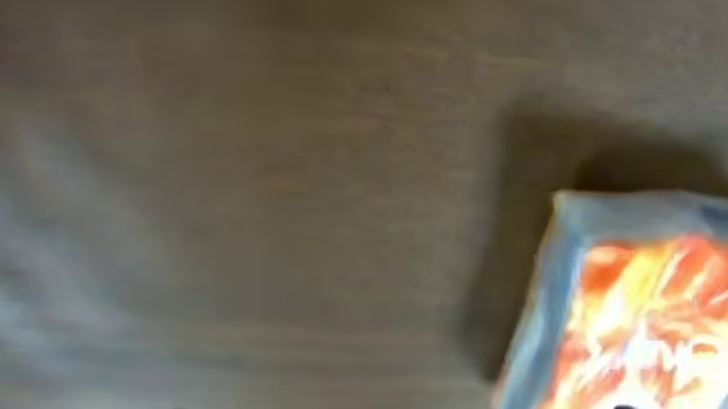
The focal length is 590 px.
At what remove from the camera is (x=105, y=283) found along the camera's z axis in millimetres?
173

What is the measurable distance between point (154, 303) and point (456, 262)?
0.089m

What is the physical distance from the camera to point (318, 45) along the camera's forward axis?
0.136 m

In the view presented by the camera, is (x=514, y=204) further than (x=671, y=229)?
Yes

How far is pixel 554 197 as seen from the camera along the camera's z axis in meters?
0.144

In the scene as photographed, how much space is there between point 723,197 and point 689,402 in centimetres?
5.1

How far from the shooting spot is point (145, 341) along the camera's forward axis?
181 millimetres

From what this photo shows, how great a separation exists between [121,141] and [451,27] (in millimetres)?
86

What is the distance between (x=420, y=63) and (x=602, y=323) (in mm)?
71

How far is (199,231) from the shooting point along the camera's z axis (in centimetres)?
16.2

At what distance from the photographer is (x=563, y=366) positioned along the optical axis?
5.13 inches

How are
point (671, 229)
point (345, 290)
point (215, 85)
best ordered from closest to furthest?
point (671, 229) → point (215, 85) → point (345, 290)

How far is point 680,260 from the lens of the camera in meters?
0.120

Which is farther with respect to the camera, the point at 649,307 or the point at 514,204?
the point at 514,204

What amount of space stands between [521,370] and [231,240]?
8.4cm

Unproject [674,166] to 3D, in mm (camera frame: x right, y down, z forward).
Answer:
(76, -9, 137)

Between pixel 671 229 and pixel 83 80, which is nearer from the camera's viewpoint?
pixel 671 229

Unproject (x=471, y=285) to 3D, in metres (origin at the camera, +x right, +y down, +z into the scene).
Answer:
(0.030, 0.022, 0.159)

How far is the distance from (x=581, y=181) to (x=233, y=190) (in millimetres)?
88

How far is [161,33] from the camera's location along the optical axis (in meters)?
0.139

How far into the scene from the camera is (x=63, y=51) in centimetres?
14.4

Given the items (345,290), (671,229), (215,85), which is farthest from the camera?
(345,290)

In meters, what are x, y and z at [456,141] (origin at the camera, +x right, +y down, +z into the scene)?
(0.023, -0.015, 0.141)
